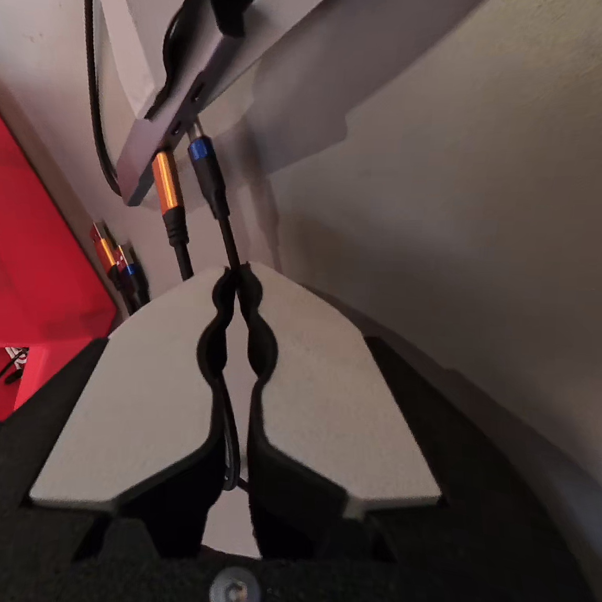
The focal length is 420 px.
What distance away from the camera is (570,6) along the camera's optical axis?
0.328 feet

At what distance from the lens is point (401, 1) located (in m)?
0.119

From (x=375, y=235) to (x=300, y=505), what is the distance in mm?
87

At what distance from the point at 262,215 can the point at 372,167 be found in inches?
1.86

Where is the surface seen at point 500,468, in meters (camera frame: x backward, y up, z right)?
(-0.072, -0.027, 0.031)

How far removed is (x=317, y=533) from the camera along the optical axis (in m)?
0.072

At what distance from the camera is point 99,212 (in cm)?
23.4

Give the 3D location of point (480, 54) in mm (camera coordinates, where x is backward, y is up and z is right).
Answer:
(-111, 61, 43)

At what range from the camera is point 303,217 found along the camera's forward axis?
0.491 ft

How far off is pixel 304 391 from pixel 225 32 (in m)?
0.088

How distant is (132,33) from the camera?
0.340 feet

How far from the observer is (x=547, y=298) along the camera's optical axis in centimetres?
11.2

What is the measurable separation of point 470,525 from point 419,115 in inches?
3.98

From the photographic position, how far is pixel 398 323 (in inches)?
5.33

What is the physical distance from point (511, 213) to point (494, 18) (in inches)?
1.82

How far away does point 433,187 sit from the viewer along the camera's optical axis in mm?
123

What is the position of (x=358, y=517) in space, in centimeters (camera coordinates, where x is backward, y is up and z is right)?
(-6.3, -3.2, 0.8)
